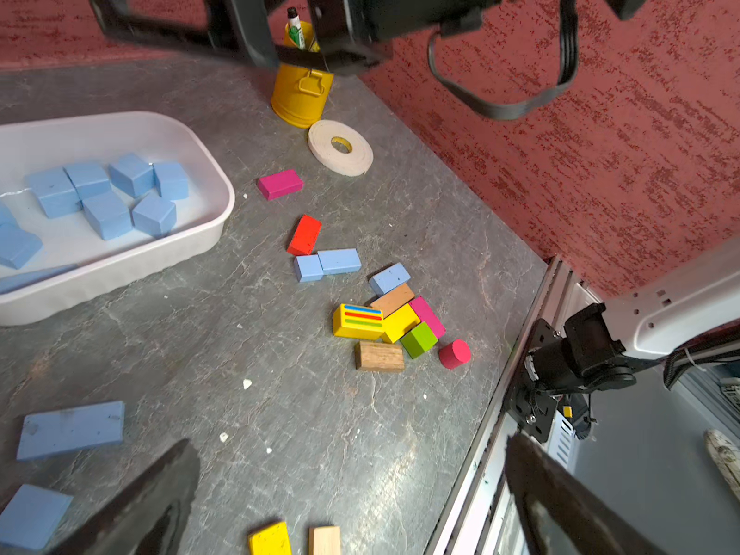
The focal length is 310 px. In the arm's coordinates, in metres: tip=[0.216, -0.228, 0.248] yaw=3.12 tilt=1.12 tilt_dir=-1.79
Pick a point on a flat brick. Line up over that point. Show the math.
Flat brick: pixel (70, 430)
Spot straight below the gripper: (250, 489)
Error right in the image ≈ -0.144 m
Error up in the image ≈ 0.033 m
Image right, in the arm's axes = (cos(yaw), sin(yaw)) = (cos(3.12), sin(3.12)) = (-1.000, 0.022)
Image up, in the arm's axes = (-sin(yaw), cos(yaw)) = (-0.022, -1.000)
Move = error right * image right + error up * image up = -0.144 * (-1.000, 0.022) + 0.033 * (-0.022, -1.000) = (0.143, -0.036) m
Target = tip + move = (0.216, -0.228) + (0.143, -0.036) = (0.359, -0.264) m
Length of the move = sqrt(0.143^2 + (-0.036)^2) = 0.147 m
Lined up already (within 0.02 m)? 0.147 >= 0.02, so no
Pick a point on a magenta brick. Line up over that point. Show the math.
Magenta brick: pixel (280, 183)
Spot straight below the gripper: (250, 489)
Error right in the image ≈ -0.025 m (measured in the arm's xy plane; from this camera angle, the point appears right of the landing spot)
Error up in the image ≈ 0.349 m
Image right, in the arm's axes = (cos(yaw), sin(yaw)) = (cos(3.12), sin(3.12)) = (-1.000, 0.022)
Image up, in the arm's axes = (-sin(yaw), cos(yaw)) = (-0.022, -1.000)
Move = error right * image right + error up * image up = -0.025 * (-1.000, 0.022) + 0.349 * (-0.022, -1.000) = (0.017, -0.350) m
Target = tip + move = (0.216, -0.228) + (0.017, -0.350) = (0.233, -0.578) m
Length of the move = sqrt(0.017^2 + (-0.350)^2) = 0.350 m
Lined up already (within 0.02 m)? 0.350 >= 0.02, so no
